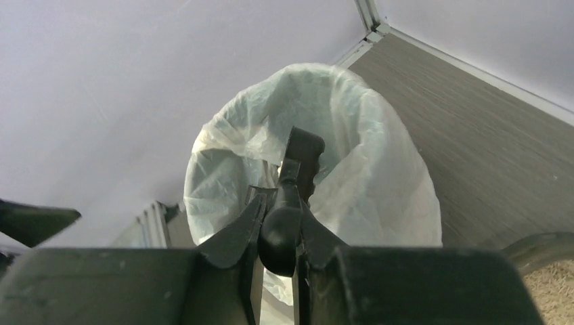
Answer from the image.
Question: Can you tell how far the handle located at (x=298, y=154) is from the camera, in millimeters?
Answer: ~202 millimeters

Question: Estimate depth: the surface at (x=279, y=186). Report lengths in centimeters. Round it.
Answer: ~18 centimeters

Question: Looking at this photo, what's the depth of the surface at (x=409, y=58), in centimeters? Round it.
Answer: ~59 centimeters

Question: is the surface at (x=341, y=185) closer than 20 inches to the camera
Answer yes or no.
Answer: yes

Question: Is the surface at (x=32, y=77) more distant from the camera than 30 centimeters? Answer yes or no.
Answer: yes

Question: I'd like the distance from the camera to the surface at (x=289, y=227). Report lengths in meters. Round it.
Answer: ~0.10 meters

